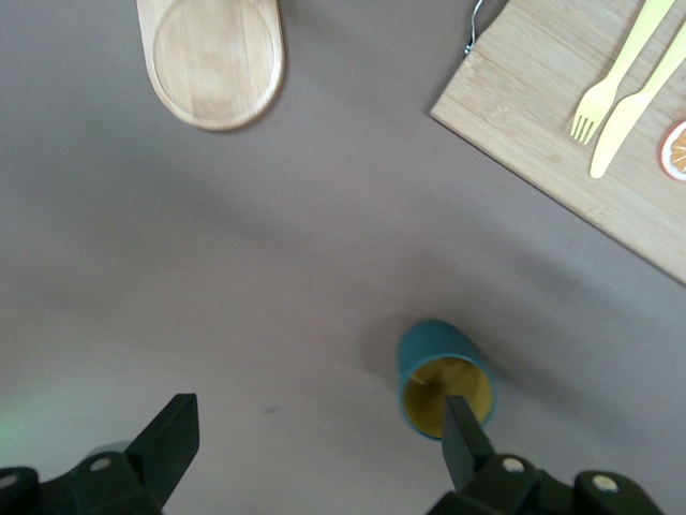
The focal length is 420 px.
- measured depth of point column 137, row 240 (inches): 18
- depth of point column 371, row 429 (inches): 18
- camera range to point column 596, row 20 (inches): 14
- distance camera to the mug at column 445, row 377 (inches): 17
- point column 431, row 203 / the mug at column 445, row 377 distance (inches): 7
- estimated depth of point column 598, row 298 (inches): 17
